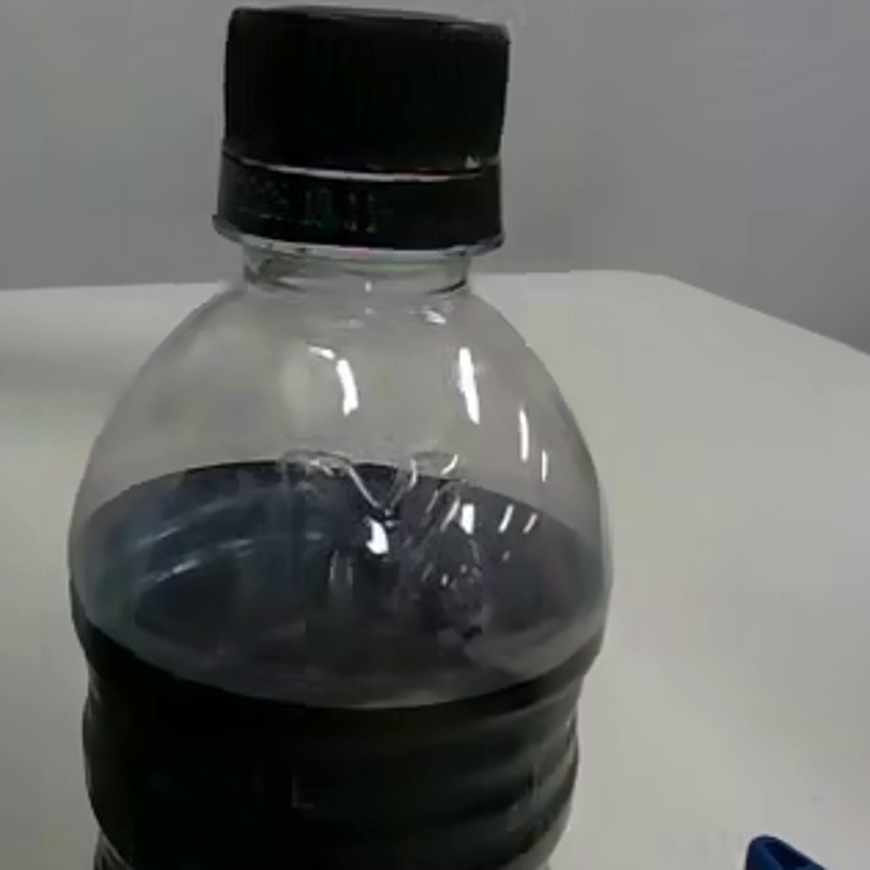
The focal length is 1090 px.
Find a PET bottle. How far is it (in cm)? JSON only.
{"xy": [342, 733], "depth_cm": 11.4}
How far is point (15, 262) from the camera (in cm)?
124.3
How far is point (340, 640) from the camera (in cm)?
11.2
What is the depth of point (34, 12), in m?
1.131
